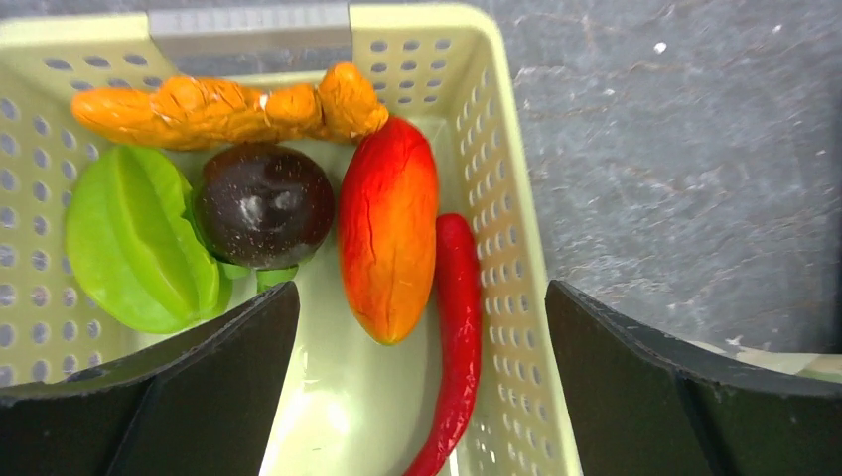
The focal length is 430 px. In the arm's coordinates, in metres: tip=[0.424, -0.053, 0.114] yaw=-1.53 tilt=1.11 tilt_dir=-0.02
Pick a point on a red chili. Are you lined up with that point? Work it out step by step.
Red chili: pixel (453, 338)
Spot straight below the gripper: (411, 302)
Gap right in the picture: about 0.023 m
Gap up in the picture: about -0.016 m
Picture right, in the arm's axes = (cos(yaw), sin(yaw)) = (cos(-1.53), sin(-1.53)) = (0.041, -0.999)
Picture up, in the arm's axes = (-sin(yaw), cos(yaw)) = (0.999, 0.041)
Move = gap right * picture right + gap up * picture up = 0.023 * (0.041, -0.999) + (-0.016) * (0.999, 0.041) = (-0.015, -0.024) m
Goal = tip + move = (0.424, -0.053) + (-0.015, -0.024) = (0.409, -0.077) m
Distance to move = sqrt((-0.015)^2 + (-0.024)^2) = 0.028 m
Lined up (within 0.02 m)? 0.028 >= 0.02, so no
